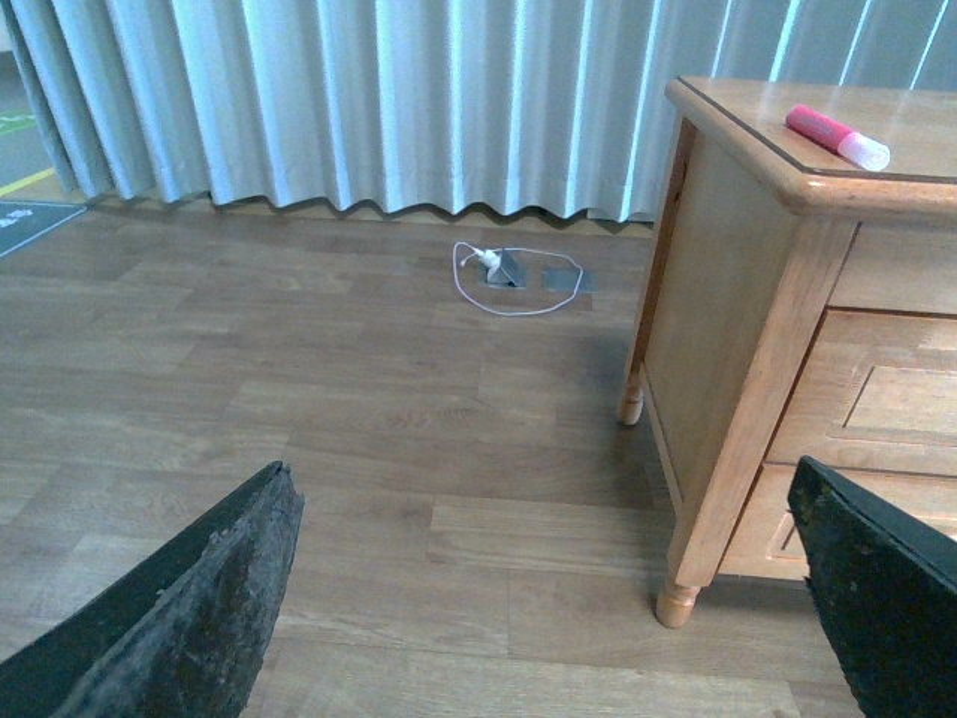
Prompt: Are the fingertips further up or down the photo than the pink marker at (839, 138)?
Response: down

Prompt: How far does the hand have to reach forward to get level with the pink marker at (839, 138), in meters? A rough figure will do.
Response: 0.34

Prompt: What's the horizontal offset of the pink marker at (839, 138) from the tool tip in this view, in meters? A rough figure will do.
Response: right by 0.23

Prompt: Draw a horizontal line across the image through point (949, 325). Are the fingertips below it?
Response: yes

